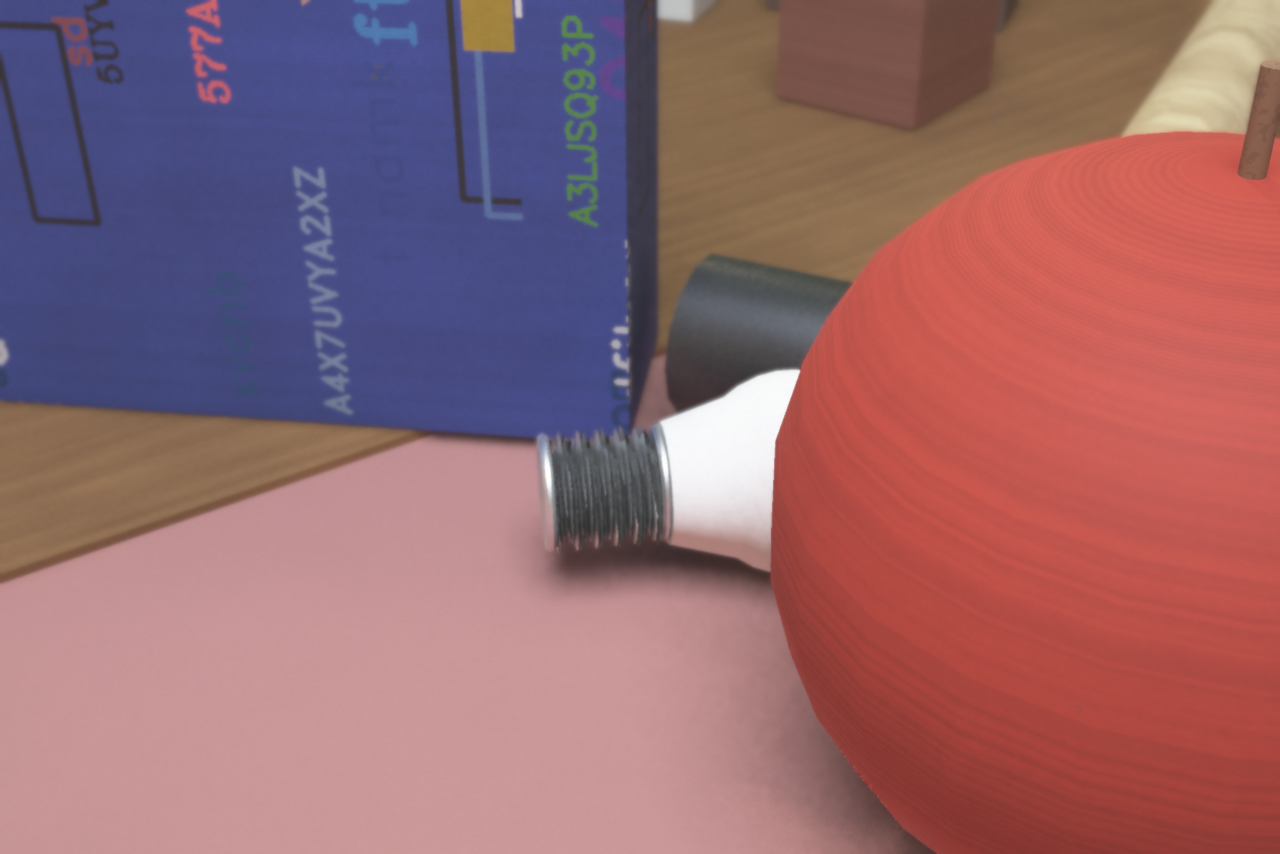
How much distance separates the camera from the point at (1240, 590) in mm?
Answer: 117 mm
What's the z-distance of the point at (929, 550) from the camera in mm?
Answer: 130 mm
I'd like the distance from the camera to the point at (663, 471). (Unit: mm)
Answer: 202 mm
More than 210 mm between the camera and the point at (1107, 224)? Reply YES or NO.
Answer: NO
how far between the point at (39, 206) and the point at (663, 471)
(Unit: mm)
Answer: 108 mm
